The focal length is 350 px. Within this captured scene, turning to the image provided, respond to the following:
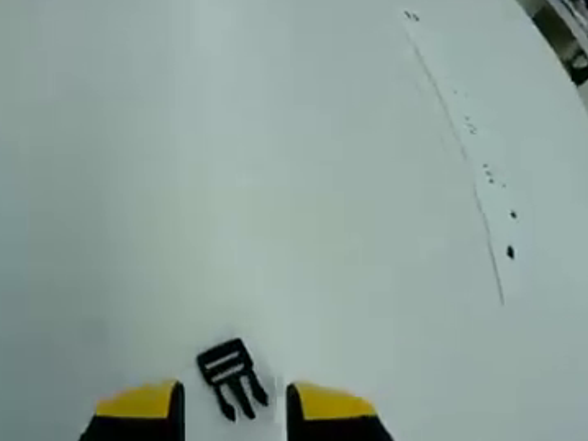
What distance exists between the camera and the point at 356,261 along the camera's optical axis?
0.544 ft

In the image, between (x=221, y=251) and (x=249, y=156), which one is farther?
(x=249, y=156)

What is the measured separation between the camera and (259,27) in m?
0.20

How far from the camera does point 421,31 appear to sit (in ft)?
0.92

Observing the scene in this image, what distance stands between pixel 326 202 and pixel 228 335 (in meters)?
0.08

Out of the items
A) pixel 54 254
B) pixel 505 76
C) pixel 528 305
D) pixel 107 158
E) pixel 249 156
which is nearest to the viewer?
pixel 54 254

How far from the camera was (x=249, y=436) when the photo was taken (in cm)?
12.1

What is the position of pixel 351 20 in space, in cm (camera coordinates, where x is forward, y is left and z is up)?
(24.0, -5.1, 15.6)

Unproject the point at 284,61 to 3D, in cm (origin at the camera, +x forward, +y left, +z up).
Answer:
(19.5, 0.3, 9.6)

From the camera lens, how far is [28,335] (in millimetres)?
101

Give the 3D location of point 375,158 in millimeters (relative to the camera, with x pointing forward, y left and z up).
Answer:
(193, -47, 35)

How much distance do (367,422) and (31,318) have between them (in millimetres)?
126

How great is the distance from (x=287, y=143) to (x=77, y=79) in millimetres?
115

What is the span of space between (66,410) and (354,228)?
15.3 cm

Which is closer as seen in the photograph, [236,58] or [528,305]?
[236,58]

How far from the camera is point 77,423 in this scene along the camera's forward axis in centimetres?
9.8

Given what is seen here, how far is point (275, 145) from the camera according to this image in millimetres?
171

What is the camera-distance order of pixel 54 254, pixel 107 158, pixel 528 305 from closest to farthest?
pixel 54 254 < pixel 107 158 < pixel 528 305

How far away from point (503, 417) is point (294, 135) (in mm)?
224

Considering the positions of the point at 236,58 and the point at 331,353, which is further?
the point at 236,58

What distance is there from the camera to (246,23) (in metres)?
0.20

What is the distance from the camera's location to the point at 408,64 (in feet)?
0.80

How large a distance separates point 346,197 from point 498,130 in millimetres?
199
